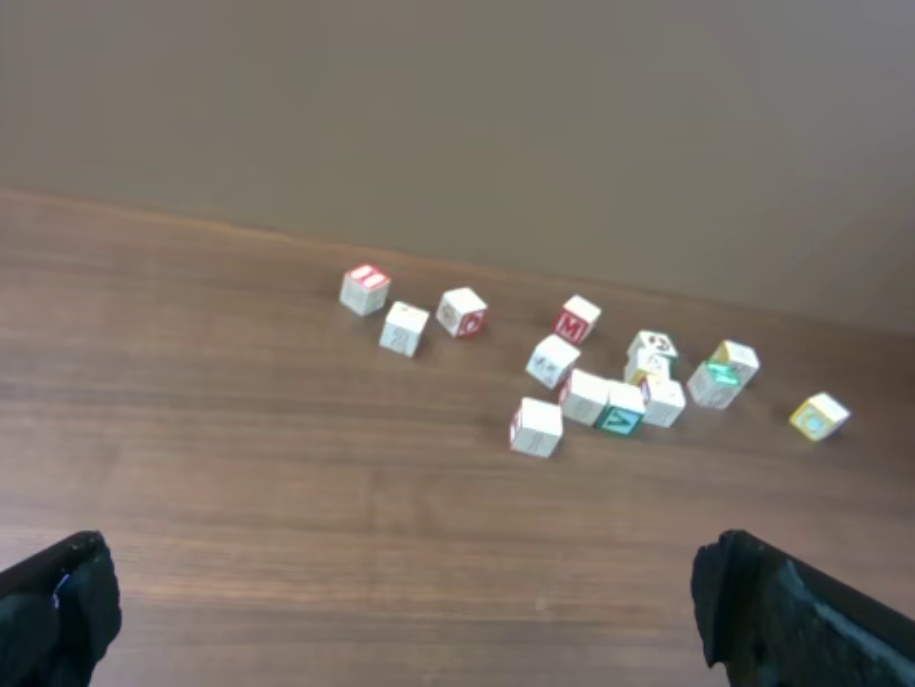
Any idea how wide the pale wooden cube at column 534, row 439 is? Use cm. Just the number. 3.7
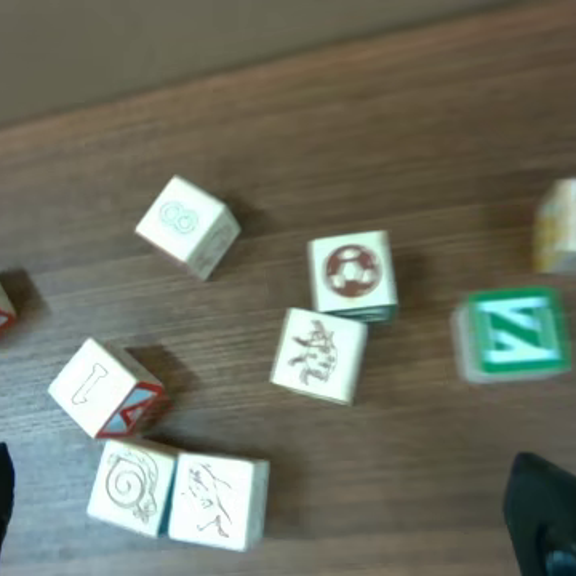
Any idea how wide the small pale cube at column 322, row 343 is? Use cm. Just the number. 3.2
